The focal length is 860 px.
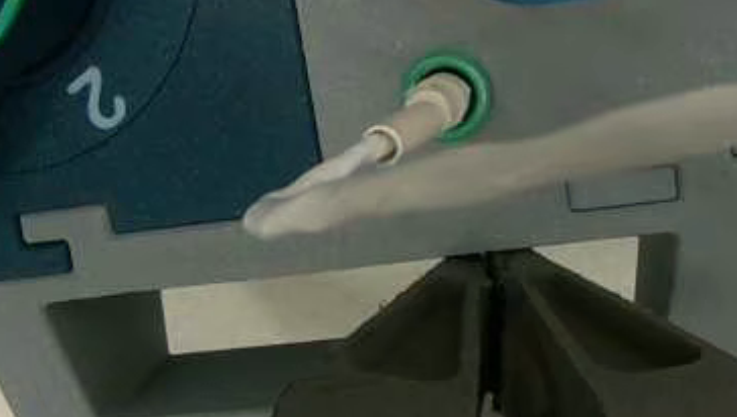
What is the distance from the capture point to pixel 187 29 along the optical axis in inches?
5.33

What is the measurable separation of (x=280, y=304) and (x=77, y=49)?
0.116m

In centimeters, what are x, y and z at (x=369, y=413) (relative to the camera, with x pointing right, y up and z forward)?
(0.0, -1.8, 8.1)

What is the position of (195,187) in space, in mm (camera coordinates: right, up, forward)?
(-28, 4, 142)

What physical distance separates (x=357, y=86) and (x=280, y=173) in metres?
0.019

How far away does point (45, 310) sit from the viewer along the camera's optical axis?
153 millimetres

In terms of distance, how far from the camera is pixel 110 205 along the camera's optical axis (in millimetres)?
146

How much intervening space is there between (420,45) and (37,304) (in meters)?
0.079

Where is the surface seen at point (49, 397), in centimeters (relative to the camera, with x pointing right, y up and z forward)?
(-5.4, -3.2, 15.7)

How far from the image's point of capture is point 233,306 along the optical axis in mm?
244

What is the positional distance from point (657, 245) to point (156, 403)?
0.296 feet

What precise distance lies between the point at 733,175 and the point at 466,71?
0.043 meters

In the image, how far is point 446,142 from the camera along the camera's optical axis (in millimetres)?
131

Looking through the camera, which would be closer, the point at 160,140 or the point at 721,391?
the point at 721,391

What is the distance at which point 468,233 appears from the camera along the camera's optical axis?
0.441 feet

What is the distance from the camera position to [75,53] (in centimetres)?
14.0

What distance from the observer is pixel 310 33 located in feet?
0.432

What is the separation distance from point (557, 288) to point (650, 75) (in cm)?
3.6

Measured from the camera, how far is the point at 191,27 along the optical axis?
0.444 ft
